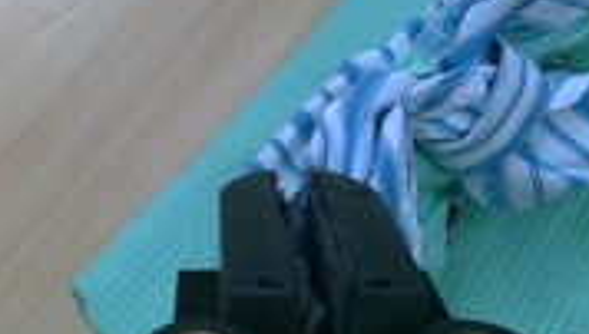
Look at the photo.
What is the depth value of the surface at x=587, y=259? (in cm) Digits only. 18.3
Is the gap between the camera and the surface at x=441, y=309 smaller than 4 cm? no
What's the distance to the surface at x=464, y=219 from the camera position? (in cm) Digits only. 18.9
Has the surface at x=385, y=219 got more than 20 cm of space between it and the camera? no
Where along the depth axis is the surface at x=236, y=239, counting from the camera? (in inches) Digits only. 3.5
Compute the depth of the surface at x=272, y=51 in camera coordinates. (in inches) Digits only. 8.8
